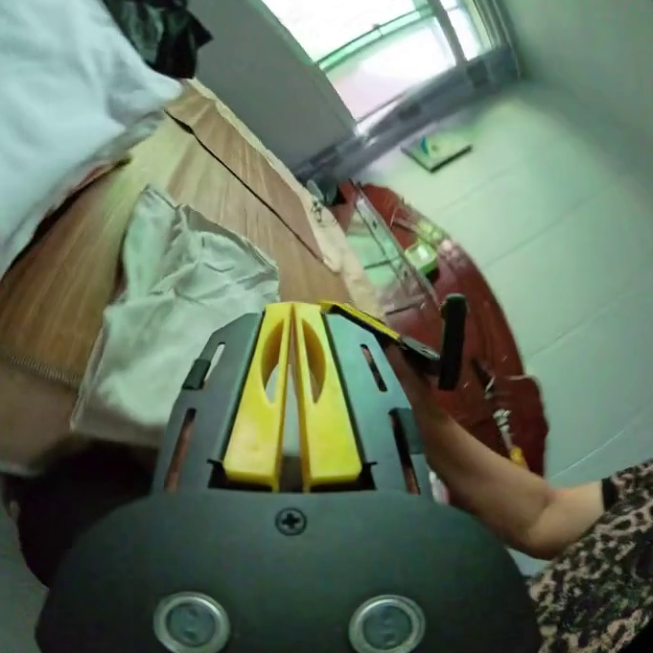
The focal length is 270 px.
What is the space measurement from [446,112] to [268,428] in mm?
3422

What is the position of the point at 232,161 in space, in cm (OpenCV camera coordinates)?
(-34.3, -62.3, 85.8)

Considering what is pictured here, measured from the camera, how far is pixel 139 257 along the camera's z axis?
0.290 meters

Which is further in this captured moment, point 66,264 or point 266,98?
point 266,98

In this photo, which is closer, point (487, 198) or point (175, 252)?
point (175, 252)

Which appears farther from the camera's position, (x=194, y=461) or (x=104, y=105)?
(x=104, y=105)

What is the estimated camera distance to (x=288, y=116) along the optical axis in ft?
6.606

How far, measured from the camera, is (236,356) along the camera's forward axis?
0.089 meters

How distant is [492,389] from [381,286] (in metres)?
0.863

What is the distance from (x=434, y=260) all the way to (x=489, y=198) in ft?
2.480

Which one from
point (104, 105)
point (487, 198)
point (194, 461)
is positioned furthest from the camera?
point (487, 198)

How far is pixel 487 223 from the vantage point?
167.9 cm

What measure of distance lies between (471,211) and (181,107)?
196.0 cm

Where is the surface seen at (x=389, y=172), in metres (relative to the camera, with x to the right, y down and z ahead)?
(0.662, -1.506, 2.380)

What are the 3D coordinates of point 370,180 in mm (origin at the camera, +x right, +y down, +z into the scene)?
(474, -1448, 2462)

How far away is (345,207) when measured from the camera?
2.116 metres

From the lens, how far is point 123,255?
276 mm

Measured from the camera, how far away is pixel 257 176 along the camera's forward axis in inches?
40.81

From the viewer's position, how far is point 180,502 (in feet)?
0.150

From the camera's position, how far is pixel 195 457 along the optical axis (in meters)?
0.059

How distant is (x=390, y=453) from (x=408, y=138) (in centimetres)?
319.0

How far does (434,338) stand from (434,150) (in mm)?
1950

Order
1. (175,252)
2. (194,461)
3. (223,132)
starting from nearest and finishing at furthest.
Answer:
(194,461), (175,252), (223,132)
